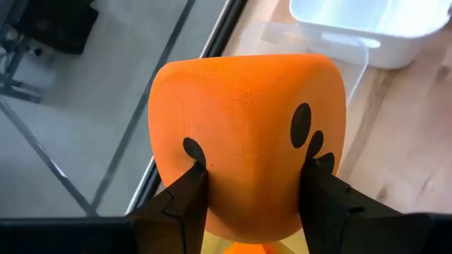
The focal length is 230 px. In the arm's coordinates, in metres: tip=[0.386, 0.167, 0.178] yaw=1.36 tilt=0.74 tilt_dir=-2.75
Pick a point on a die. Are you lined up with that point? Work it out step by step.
Die: pixel (247, 142)
Going straight down, the gripper lands at: (249, 169)
Error right in the image ~ 0.013 m
Error up in the image ~ 0.007 m
Image right, in the arm's axes = (cos(yaw), sin(yaw)) = (cos(1.36), sin(1.36)) = (0.209, 0.978)
Image up, in the arm's axes = (-sin(yaw), cos(yaw)) = (-0.978, 0.209)
Move = error right * image right + error up * image up = 0.013 * (0.209, 0.978) + 0.007 * (-0.978, 0.209) = (-0.004, 0.014) m
New position = tip + move = (0.386, 0.167) + (-0.004, 0.014) = (0.382, 0.181) m
Length of the move = sqrt((-0.004)**2 + 0.014**2) = 0.015 m
Lined up (within 0.02 m)? 0.015 < 0.02, so yes
